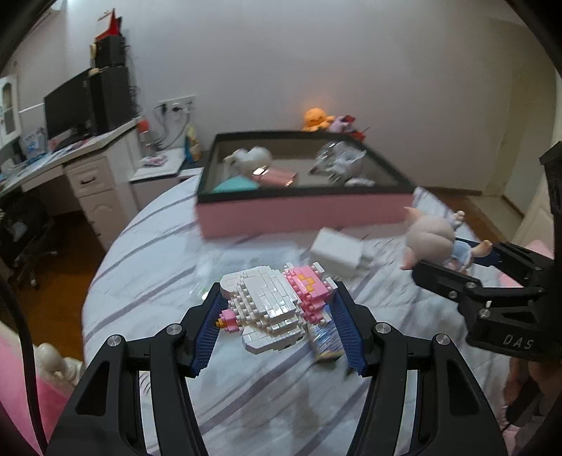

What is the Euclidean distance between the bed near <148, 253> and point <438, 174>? ~240.2 centimeters
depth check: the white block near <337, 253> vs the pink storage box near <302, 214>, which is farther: the pink storage box
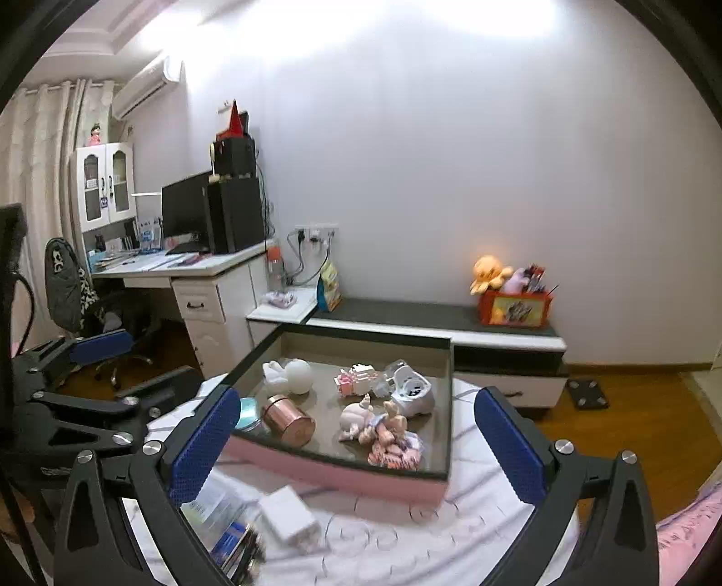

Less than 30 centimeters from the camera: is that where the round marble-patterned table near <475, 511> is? yes
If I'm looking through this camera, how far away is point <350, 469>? ~20.6 centimeters
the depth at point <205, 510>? ~16.2 centimeters
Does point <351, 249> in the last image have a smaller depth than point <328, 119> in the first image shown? no
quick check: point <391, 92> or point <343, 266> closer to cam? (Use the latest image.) point <391, 92>
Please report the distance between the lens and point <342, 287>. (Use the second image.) ~148.4 centimeters
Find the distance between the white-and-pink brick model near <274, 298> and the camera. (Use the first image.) ~9.1 centimeters
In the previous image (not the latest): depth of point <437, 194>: ~181.6 centimeters
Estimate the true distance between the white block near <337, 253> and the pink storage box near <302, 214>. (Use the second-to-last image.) ~7.1 centimeters
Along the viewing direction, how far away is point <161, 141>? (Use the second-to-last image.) ~117.3 centimeters
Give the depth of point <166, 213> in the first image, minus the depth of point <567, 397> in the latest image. -84.8 centimeters
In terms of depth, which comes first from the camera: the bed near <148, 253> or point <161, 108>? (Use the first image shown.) the bed near <148, 253>
